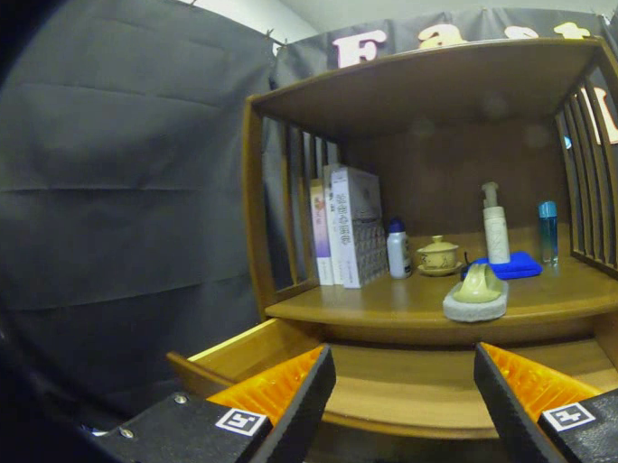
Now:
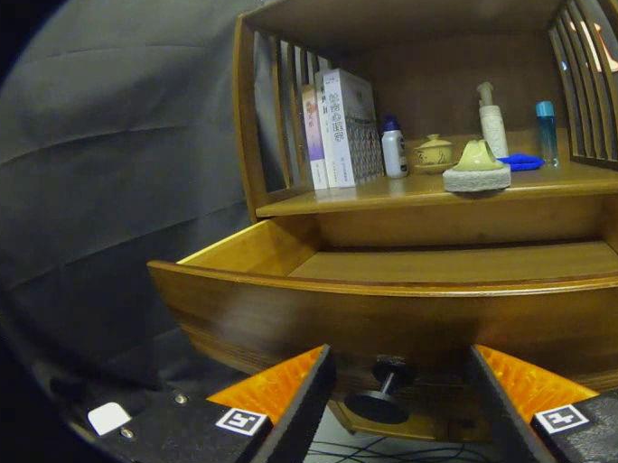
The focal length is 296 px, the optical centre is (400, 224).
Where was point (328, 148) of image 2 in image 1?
[334, 248]
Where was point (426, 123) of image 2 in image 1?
[432, 216]
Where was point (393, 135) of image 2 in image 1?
[398, 237]
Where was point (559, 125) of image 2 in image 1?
[561, 220]
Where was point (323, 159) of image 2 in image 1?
[329, 257]
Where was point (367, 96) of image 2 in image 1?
[373, 190]
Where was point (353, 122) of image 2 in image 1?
[360, 223]
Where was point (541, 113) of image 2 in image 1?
[544, 214]
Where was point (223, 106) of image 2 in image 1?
[234, 174]
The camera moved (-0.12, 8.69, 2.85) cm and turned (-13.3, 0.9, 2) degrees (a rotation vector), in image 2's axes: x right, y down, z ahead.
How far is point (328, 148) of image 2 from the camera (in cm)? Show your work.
Match in image 1: (334, 248)
Lens distortion: too large to triangulate
Estimated depth ≈ 53.4 cm
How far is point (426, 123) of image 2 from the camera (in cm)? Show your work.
Match in image 1: (432, 216)
Lens distortion: too large to triangulate
Estimated depth ≈ 65.1 cm
